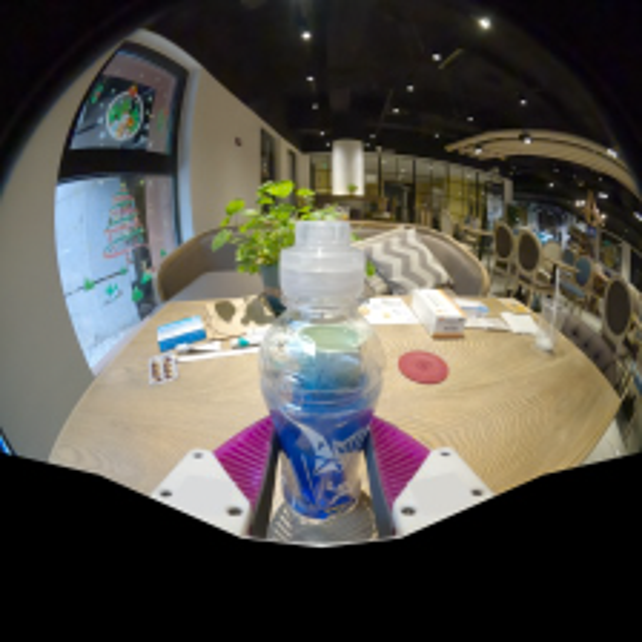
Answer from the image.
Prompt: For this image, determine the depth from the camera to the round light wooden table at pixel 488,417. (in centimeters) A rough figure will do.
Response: 28 centimeters.

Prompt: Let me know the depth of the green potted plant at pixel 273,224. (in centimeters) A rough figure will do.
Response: 50 centimeters.

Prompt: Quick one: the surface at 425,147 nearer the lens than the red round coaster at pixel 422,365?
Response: No.

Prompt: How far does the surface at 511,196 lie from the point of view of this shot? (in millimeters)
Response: 4539 millimeters.

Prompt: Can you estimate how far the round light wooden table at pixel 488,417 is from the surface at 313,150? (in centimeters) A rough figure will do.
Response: 631 centimeters.

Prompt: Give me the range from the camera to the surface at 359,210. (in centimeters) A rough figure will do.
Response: 439 centimeters.

